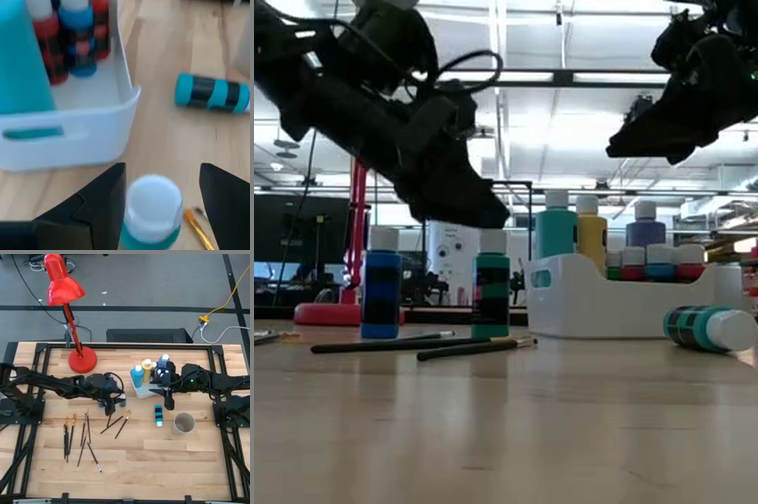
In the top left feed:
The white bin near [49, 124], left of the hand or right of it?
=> Should be left.
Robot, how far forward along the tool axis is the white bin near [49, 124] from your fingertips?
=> About 0.055 metres, forward only.
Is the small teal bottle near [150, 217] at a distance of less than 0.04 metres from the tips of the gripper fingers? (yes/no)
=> yes
